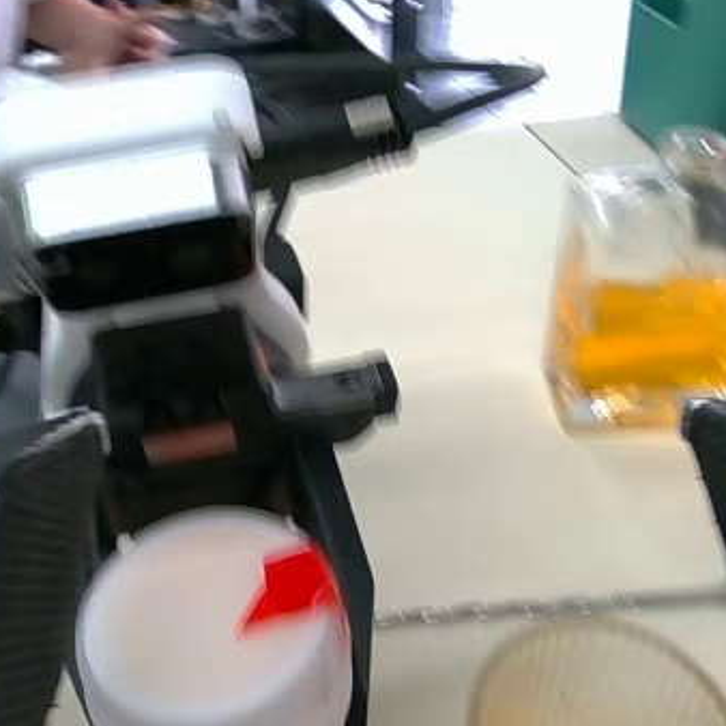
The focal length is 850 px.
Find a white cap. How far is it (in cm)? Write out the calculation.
Pixel: (213, 714)
Opposite edges: (90, 717), (331, 607)
Size in pixels = √((331 - 90)² + (717 - 607)²) = 265 px
Physical size ≈ 3.5 cm
Depth = focal length · physical size / size in pixels = 850 · 3.5 / 265 = 11.2 cm
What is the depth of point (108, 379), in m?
0.178
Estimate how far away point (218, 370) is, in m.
0.179
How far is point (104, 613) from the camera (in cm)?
11.5
